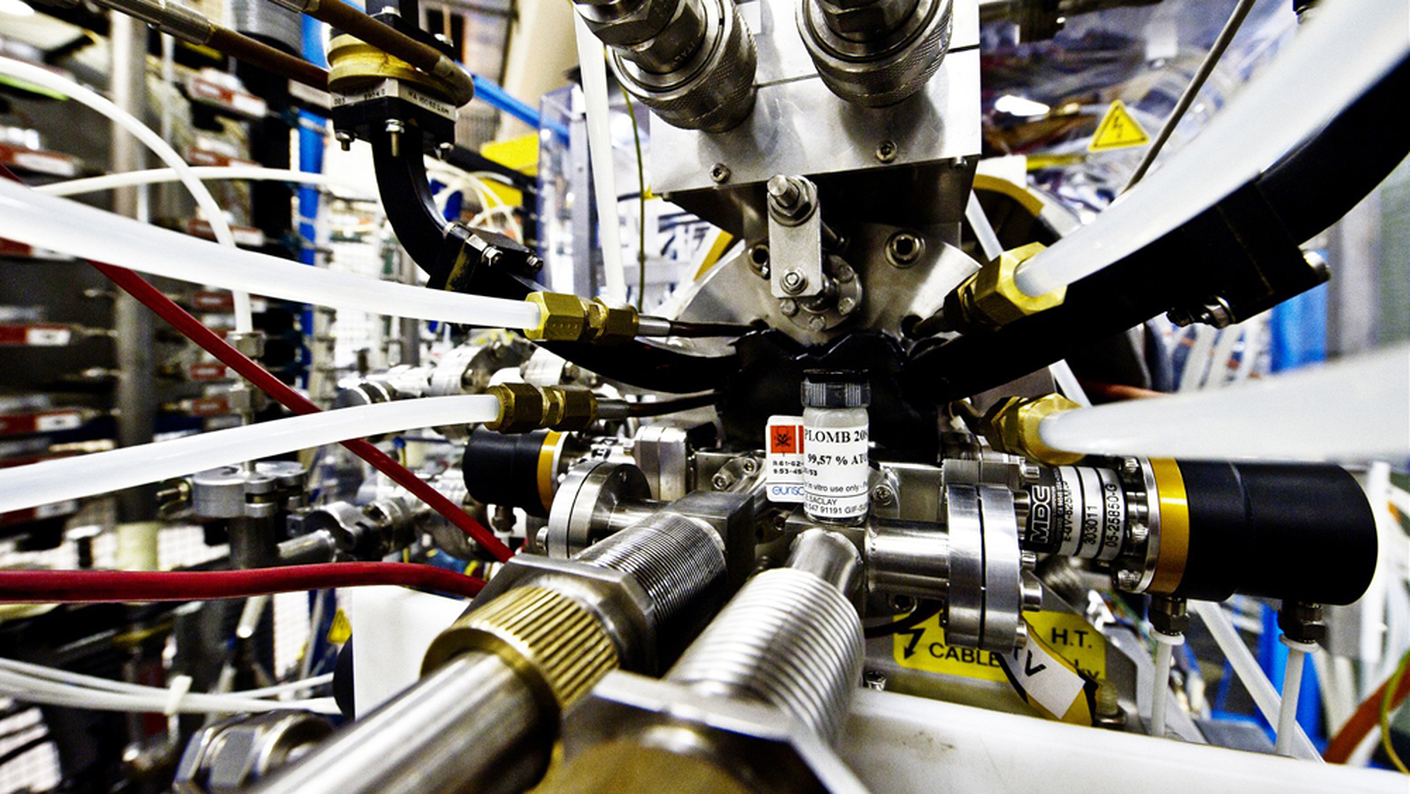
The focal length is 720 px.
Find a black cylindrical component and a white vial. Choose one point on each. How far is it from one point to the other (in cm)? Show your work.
Black cylindrical component: pixel (1278, 532), depth ≈ 24.1 cm
White vial: pixel (836, 446), depth ≈ 25.6 cm
Difference in the image plane ≈ 14.9 cm
Depth difference = 25.6 - 24.1 = 1.5 cm
Straight-line distance = √(difference in the image plane² + depth difference²) = √(14.9² + 1.5²) = 15.0 cm
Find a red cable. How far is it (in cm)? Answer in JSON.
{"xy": [296, 401], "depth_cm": 31.2}
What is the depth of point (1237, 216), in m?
0.20
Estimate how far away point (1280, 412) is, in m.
0.13
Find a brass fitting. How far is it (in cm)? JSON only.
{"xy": [533, 642], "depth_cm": 15.7}
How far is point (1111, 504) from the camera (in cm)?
26.4
